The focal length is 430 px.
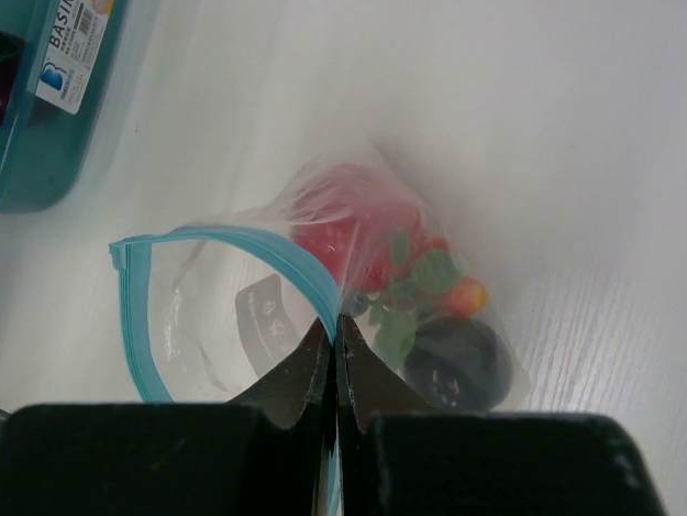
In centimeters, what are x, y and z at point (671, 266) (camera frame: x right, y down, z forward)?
(19.4, 0.5, 25.2)

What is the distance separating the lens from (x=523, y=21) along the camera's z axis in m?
0.282

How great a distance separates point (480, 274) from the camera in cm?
28.0

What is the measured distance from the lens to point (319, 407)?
74 millimetres

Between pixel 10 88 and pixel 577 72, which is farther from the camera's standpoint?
pixel 10 88

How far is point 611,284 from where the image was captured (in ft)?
0.852

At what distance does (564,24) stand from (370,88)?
0.427 feet

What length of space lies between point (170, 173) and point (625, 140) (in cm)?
32.5

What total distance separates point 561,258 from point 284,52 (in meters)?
0.247

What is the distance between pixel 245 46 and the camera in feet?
1.104

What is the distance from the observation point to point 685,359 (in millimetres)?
247

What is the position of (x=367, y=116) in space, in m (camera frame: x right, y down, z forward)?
(0.017, -0.101, 0.307)

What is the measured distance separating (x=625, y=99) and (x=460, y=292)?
0.157 metres

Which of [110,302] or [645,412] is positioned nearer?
[645,412]

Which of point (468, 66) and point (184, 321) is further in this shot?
point (184, 321)

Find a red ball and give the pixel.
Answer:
[345, 232]

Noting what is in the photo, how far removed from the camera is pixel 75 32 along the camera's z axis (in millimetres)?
316

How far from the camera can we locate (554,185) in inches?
10.69
